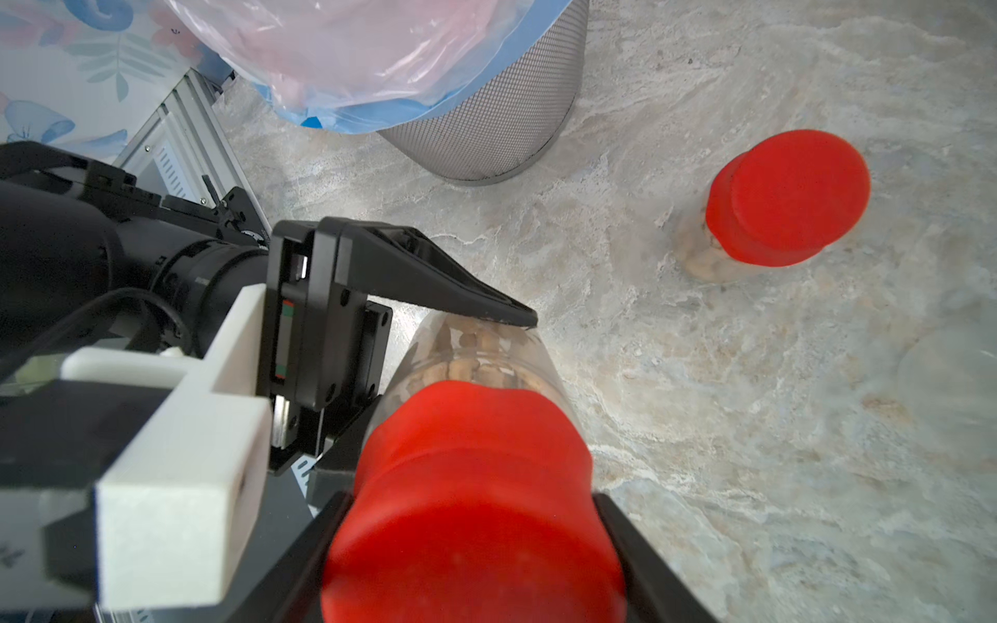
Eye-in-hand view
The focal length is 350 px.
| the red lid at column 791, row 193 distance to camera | 19.9 centimeters |
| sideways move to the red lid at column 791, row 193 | right 17.8 centimeters |
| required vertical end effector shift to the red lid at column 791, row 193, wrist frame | up 5.6 centimeters |
